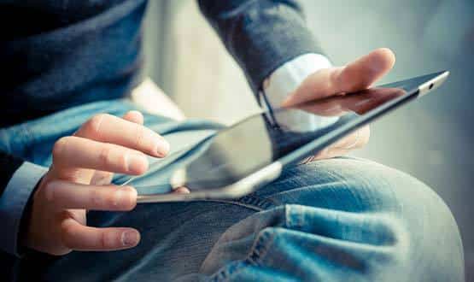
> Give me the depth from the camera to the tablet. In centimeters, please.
From the viewpoint of this photo, the tablet is 45.4 centimetres away.
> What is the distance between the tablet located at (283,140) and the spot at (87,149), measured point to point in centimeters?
The straight-line distance between the tablet located at (283,140) and the spot at (87,149) is 15.8 centimetres.
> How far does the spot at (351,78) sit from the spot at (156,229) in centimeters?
In the real scene, the spot at (156,229) and the spot at (351,78) are separated by 20.8 centimetres, point to point.
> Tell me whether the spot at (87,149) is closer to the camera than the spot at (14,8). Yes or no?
Yes.
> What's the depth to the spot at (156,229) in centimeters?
Seen from the camera, the spot at (156,229) lies at a depth of 54.0 centimetres.
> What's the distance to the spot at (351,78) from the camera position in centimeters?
In camera coordinates, the spot at (351,78) has a depth of 56.1 centimetres.
